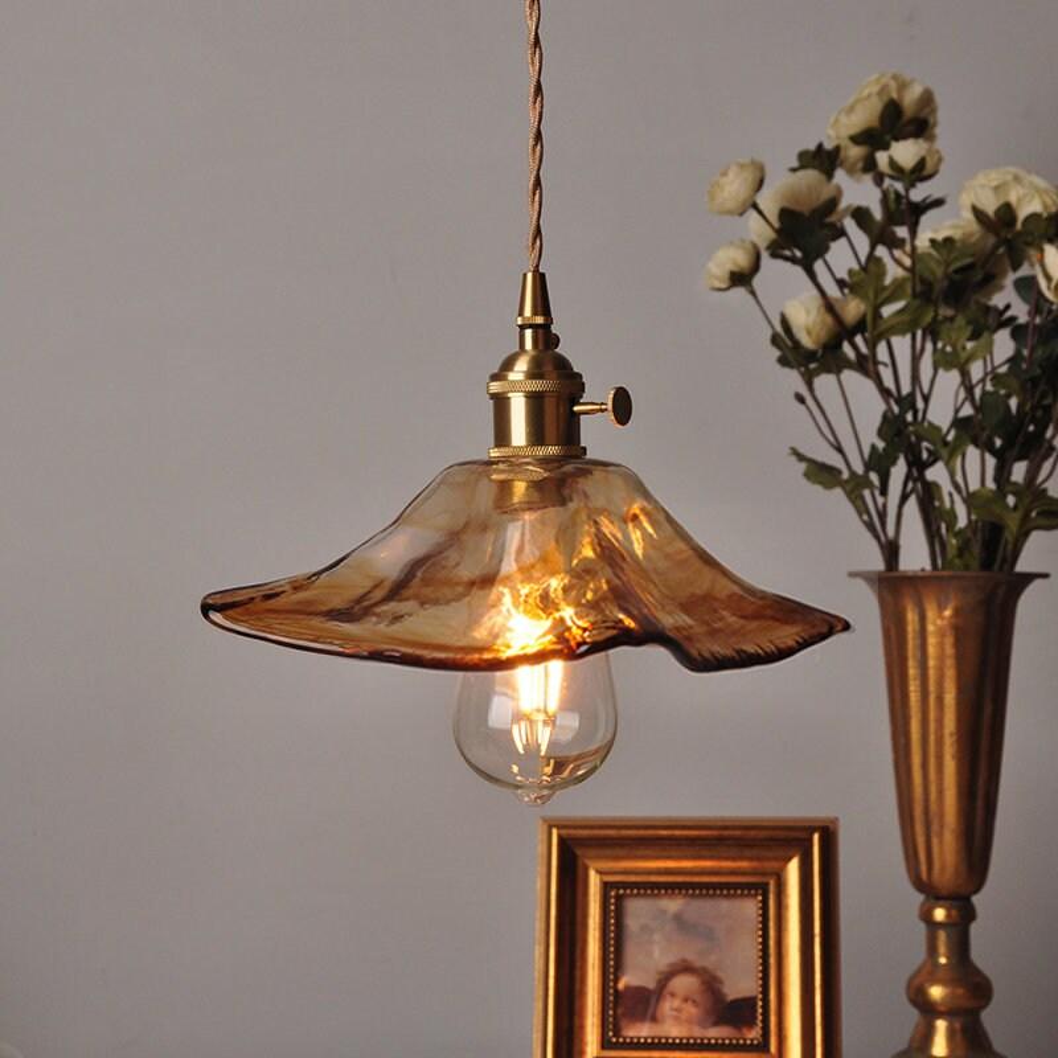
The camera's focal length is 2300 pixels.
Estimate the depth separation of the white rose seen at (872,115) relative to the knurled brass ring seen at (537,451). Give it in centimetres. 18.4 cm.
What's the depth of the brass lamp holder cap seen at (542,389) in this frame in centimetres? 88.9 cm.
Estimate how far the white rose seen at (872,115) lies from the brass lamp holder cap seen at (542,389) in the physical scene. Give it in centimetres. 27.2 cm.
